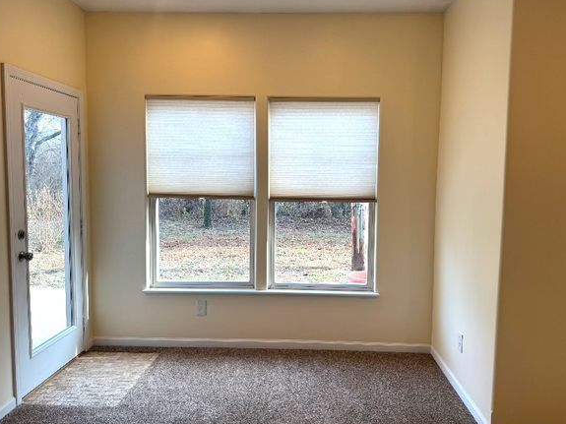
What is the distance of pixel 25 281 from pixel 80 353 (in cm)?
94

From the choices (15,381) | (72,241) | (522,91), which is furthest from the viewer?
(72,241)

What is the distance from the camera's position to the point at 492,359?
7.04 feet

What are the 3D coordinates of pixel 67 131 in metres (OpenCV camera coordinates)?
(-1.59, -0.59, 2.90)

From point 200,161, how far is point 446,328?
2.29 meters

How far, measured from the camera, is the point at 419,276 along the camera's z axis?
3.16 meters

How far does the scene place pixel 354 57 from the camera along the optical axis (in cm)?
302

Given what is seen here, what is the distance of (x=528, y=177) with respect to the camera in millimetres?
2018

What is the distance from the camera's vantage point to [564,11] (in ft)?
6.38

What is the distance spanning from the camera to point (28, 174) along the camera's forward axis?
2520mm

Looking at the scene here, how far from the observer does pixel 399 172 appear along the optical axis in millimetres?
3076

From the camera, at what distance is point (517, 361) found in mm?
2117

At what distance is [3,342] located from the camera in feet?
7.63

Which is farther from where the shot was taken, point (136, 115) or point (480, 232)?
point (136, 115)

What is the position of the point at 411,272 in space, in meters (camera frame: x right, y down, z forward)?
(1.05, 0.50, 3.16)

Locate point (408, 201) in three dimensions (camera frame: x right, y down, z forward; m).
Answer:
(1.01, -0.09, 3.10)

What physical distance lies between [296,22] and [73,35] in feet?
5.56

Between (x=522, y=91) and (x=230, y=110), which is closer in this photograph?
(x=522, y=91)

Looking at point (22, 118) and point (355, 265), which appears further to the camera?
point (355, 265)

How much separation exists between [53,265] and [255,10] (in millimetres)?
2394

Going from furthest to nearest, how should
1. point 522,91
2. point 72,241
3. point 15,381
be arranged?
point 72,241
point 15,381
point 522,91

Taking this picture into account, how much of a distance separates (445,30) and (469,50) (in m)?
0.54

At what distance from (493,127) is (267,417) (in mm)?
2144
